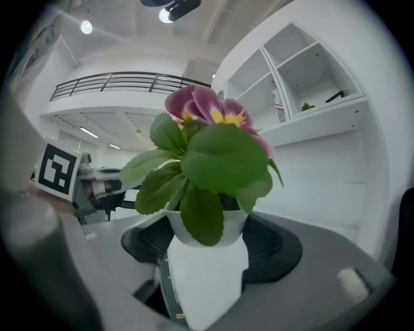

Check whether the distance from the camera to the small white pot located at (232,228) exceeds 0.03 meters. yes
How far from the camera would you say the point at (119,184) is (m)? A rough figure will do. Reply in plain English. The image puts the point at (119,184) at a depth of 0.14 meters.
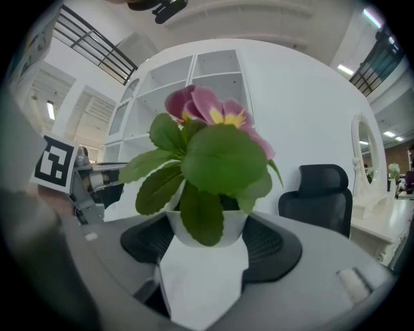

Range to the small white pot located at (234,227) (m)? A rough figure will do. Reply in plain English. The distance between the camera and the small white pot located at (234,227) comes out to 0.07 meters.
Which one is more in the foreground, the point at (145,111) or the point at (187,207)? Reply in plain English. Between the point at (145,111) and the point at (187,207), the lens is nearest to the point at (187,207).
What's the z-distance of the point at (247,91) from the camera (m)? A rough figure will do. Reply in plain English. The point at (247,91) lies at roughly 0.33 meters from the camera.
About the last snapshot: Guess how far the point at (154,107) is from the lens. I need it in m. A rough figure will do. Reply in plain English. The distance between the camera and the point at (154,107) comes out to 0.63 meters.
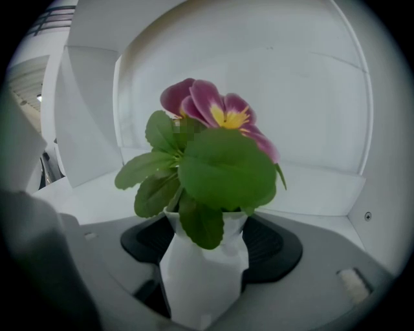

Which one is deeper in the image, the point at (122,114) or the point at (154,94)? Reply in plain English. Given the point at (154,94) and the point at (122,114), the farther one from the lens is the point at (122,114).
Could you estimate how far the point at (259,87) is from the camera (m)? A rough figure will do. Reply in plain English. The point at (259,87) has a depth from the camera of 0.13 meters.
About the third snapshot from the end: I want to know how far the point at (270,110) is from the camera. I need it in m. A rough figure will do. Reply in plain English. The z-distance from the camera to the point at (270,110) is 0.59 meters.
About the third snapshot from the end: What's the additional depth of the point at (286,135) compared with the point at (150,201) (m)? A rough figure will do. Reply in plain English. Relative to the point at (150,201), the point at (286,135) is further back by 0.32 meters.
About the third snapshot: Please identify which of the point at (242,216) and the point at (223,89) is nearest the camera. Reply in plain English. From the camera's viewpoint, the closer of the point at (242,216) and the point at (223,89) is the point at (242,216).
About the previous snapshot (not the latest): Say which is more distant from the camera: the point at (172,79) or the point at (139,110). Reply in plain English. Comparing the point at (139,110) and the point at (172,79), the more distant object is the point at (172,79).
